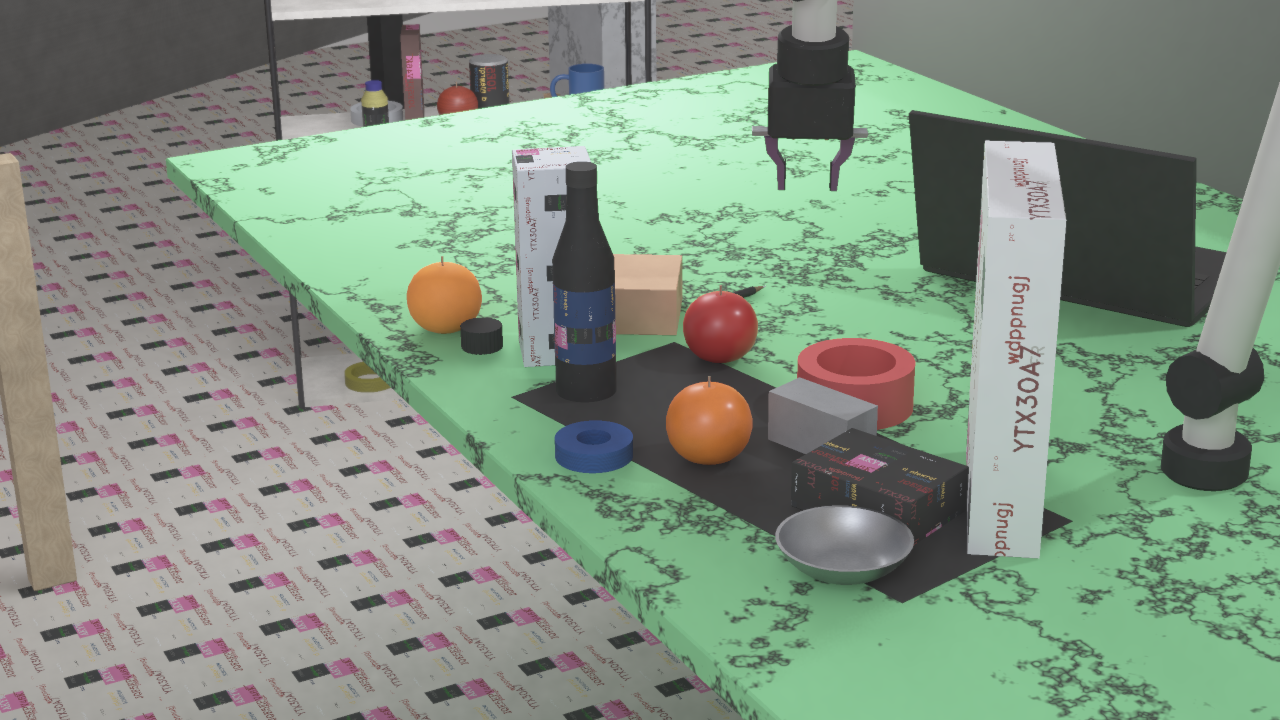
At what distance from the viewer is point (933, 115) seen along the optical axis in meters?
2.14

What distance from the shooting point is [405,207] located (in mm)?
2487

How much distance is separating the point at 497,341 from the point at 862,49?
129.2 cm

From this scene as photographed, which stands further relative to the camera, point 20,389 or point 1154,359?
point 20,389

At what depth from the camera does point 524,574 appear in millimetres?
3249

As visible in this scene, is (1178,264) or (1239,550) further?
(1178,264)

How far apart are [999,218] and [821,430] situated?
34.2cm

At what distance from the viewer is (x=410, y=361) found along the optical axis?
2.04 meters

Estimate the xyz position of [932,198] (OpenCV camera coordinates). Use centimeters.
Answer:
(32.2, -17.8, 219.9)

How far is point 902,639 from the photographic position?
153.8cm

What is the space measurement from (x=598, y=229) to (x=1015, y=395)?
478 millimetres

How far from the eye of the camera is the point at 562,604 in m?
3.16

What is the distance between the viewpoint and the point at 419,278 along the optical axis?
2.08 m

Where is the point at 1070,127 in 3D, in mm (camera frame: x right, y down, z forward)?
(593, -320, 2747)

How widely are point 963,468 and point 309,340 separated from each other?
8.668 ft

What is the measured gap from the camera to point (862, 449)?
1744 mm

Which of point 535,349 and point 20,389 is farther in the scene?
point 20,389
